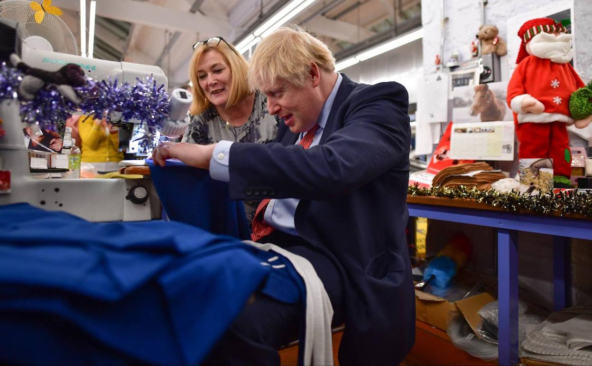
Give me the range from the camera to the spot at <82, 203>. 109.5 cm
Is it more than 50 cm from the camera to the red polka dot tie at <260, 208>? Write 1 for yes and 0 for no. 1
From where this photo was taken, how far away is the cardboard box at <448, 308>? 189.5 cm
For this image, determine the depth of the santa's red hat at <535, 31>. 189.2 cm
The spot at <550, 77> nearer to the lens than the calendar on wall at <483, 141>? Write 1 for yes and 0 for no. 1
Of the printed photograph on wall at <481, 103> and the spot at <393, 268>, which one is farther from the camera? the printed photograph on wall at <481, 103>
